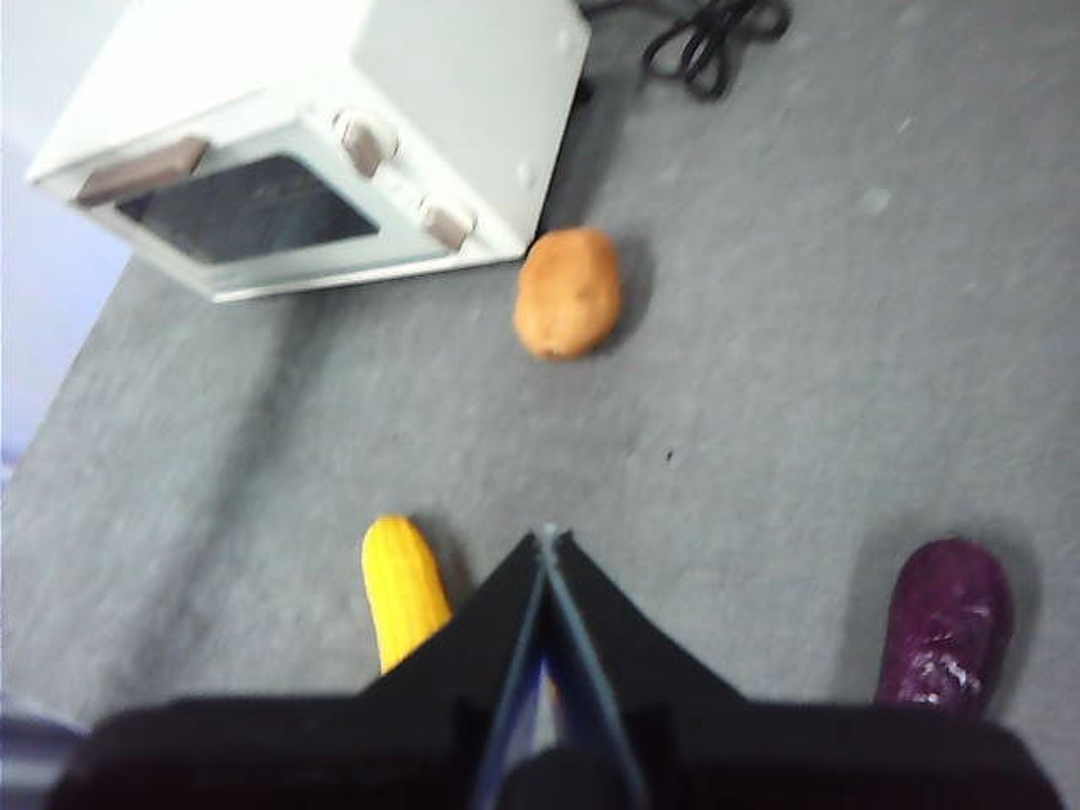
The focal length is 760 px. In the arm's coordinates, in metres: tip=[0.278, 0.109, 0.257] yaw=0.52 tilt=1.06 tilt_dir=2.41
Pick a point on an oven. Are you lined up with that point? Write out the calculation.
Oven: pixel (323, 127)
Where the gripper would land if lowered straight down: (842, 767)
Offset right in the picture ≈ -0.185 m
Offset up in the picture ≈ 0.320 m
Picture right, in the arm's axes = (cos(yaw), sin(yaw)) = (cos(0.52), sin(0.52)) = (0.868, 0.497)
Picture up, in the arm's axes = (-sin(yaw), cos(yaw)) = (-0.497, 0.868)
Move = offset right × picture right + offset up × picture up = -0.185 × (0.868, 0.497) + 0.320 × (-0.497, 0.868) = (-0.320, 0.186) m
Goal = tip + move = (0.278, 0.109) + (-0.320, 0.186) = (-0.042, 0.295) m
Distance to move = √((-0.320)² + 0.186²) = 0.370 m
Lined up (within 0.02 m)? 0.370 ≥ 0.02, so no
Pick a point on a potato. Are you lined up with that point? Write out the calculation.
Potato: pixel (569, 292)
Where the gripper would land if lowered straight down: (842, 767)
Offset right in the picture ≈ -0.089 m
Offset up in the picture ≈ 0.248 m
Picture right, in the arm's axes = (cos(yaw), sin(yaw)) = (cos(0.52), sin(0.52)) = (0.868, 0.497)
Picture up, in the arm's axes = (-sin(yaw), cos(yaw)) = (-0.497, 0.868)
Move = offset right × picture right + offset up × picture up = -0.089 × (0.868, 0.497) + 0.248 × (-0.497, 0.868) = (-0.201, 0.171) m
Goal = tip + move = (0.278, 0.109) + (-0.201, 0.171) = (0.077, 0.280) m
Distance to move = √((-0.201)² + 0.171²) = 0.264 m
Lined up (within 0.02 m)? 0.264 ≥ 0.02, so no
